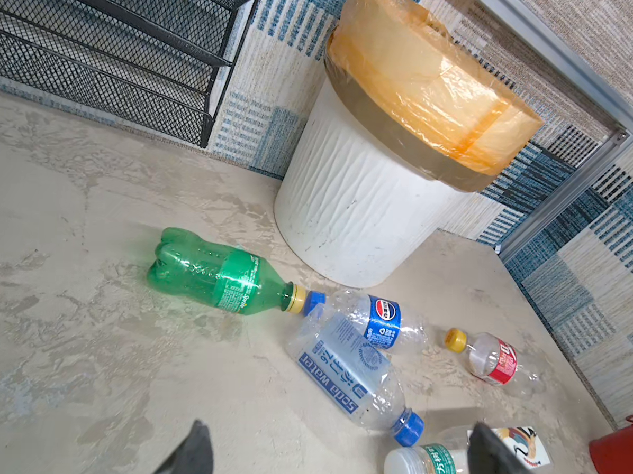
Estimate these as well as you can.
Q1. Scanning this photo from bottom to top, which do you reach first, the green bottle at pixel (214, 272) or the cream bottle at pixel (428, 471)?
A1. The cream bottle

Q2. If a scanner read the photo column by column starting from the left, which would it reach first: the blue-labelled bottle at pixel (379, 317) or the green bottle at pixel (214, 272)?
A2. The green bottle

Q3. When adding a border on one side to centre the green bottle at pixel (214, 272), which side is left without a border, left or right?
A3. Right

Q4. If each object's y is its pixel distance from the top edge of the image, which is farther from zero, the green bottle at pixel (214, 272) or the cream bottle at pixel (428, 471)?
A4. The cream bottle

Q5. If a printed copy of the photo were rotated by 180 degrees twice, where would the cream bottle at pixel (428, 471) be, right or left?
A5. Right

